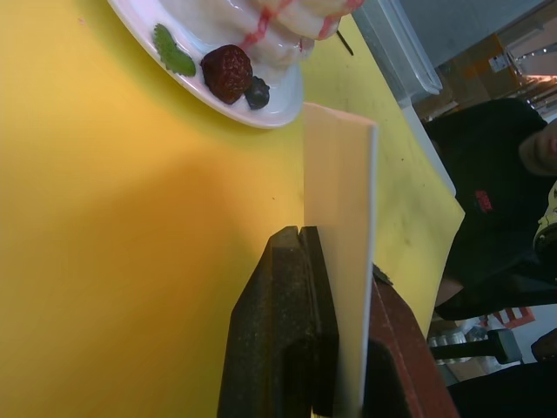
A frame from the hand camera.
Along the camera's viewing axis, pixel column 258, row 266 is 7.5 centimeters out.
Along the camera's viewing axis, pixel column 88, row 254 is 8.7 centimeters out.
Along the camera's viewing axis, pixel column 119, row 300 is 8.8 centimeters out.
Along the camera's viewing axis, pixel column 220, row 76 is 11.7 centimeters out.
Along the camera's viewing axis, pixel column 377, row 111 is 34.8 centimeters out.
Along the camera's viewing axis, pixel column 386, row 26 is 43.8 centimeters out.
